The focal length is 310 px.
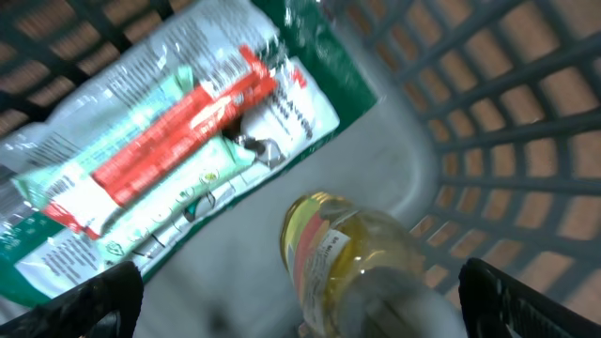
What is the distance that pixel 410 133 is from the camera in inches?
9.77

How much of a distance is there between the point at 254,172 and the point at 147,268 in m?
0.098

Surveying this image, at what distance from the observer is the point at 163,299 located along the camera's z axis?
8.92 inches

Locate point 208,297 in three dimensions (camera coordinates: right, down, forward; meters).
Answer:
(-0.071, 0.097, 0.230)

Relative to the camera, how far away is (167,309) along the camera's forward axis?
22.7 centimetres

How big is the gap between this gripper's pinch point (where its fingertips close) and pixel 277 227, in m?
0.143

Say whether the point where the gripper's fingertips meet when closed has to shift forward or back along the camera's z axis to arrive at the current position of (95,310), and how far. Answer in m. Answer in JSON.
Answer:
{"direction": "back", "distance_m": 0.025}

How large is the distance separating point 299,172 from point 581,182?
165mm

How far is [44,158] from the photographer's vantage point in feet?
0.627

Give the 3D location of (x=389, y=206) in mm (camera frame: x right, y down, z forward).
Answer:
(71, 30, 249)

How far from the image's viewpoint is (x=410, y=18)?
18.5 cm

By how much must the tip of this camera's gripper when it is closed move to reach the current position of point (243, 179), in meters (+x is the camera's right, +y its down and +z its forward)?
(-0.040, -0.026, 0.122)

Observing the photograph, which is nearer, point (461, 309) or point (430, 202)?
point (461, 309)

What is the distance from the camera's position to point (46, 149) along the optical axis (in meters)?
0.190

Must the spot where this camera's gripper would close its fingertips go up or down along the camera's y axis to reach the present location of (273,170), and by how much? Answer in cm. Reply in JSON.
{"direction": "up", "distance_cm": 3.3}

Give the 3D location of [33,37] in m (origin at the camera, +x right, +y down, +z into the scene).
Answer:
(-0.145, -0.072, 0.163)

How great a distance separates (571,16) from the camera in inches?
4.79

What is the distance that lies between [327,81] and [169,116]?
4.59 inches

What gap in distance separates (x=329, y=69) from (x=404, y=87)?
59 millimetres

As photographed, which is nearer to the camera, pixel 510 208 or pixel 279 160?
pixel 510 208

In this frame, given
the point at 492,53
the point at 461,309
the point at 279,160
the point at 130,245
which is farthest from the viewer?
the point at 279,160

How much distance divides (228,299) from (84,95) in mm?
174

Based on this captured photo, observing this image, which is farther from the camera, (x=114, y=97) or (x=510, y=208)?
(x=114, y=97)

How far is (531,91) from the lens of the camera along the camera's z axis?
15.2 cm

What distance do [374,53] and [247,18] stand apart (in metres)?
0.098

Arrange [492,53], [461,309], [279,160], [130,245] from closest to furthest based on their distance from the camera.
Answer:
[461,309]
[492,53]
[130,245]
[279,160]

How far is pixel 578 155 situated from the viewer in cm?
13.8
